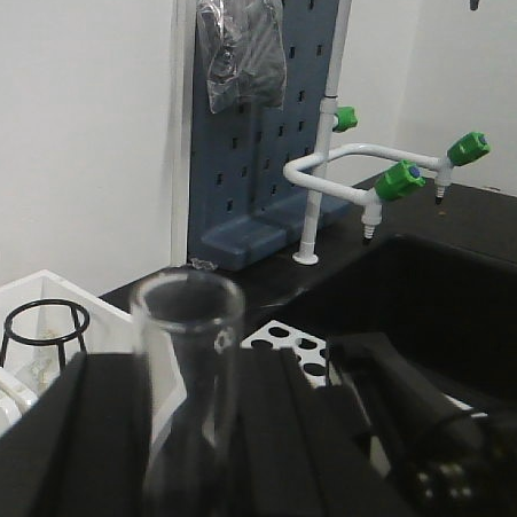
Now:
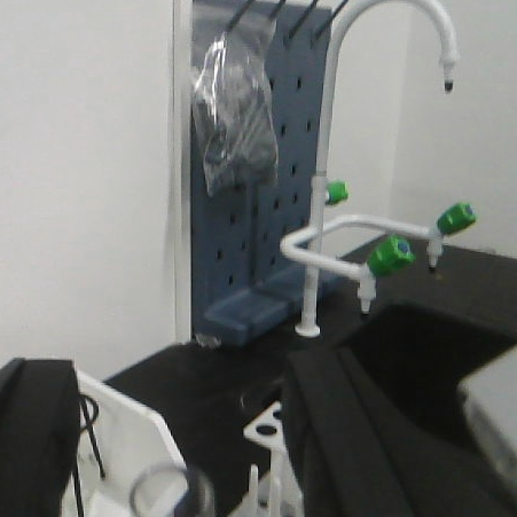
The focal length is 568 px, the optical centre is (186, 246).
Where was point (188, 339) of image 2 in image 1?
[183, 263]
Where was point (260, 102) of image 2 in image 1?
[270, 18]
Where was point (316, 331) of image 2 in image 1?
[314, 260]
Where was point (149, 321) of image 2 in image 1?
[145, 244]
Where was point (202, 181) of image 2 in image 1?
[205, 99]
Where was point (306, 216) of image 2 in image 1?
[312, 143]
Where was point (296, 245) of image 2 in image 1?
[299, 170]
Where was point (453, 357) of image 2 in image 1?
[450, 292]
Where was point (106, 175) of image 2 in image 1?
[103, 86]
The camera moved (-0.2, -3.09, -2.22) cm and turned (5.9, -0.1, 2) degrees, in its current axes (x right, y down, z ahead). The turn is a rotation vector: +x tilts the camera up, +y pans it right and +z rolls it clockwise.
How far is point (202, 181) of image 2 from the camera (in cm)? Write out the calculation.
Match in image 1: (205, 99)
Lens distortion: small
Without the rotation = (205, 99) rotated by (-5.9, 0.1, -2) degrees = (202, 159)
Parallax in y = 159 - 181 = -22 px
Pixels from centre = 159 - 246 = -87 px
Depth = (focal length * move down - pixels from centre * move ahead) / parallax = (568 * (-3.09) - (-87) * (-2.22)) / (-22) = (-1755.12 - 193.14) / (-22) = -1948.26 / (-22) = 88.6 cm
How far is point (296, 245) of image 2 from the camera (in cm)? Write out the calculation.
Match in image 1: (299, 170)
Lens distortion: small
Without the rotation = (299, 170) rotated by (-5.9, 0.1, -2) degrees = (297, 225)
Parallax in y = 225 - 245 = -20 px
Pixels from centre = 225 - 246 = -21 px
Depth = (focal length * move down - pixels from centre * move ahead) / parallax = (568 * (-3.09) - (-21) * (-2.22)) / (-20) = (-1755.12 - 46.62) / (-20) = -1801.74 / (-20) = 90.1 cm
